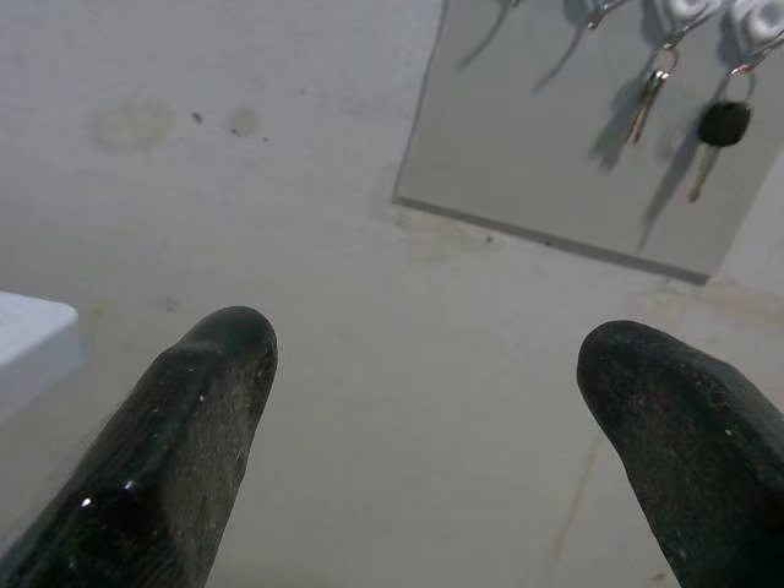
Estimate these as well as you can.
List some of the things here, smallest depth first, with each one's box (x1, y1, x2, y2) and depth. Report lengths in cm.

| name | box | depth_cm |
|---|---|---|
| white plastic object | [0, 293, 82, 424] | 33.3 |
| small metal key | [690, 100, 752, 202] | 38.2 |
| small metal key | [627, 70, 671, 145] | 38.6 |
| gray key holder board | [397, 0, 784, 279] | 40.4 |

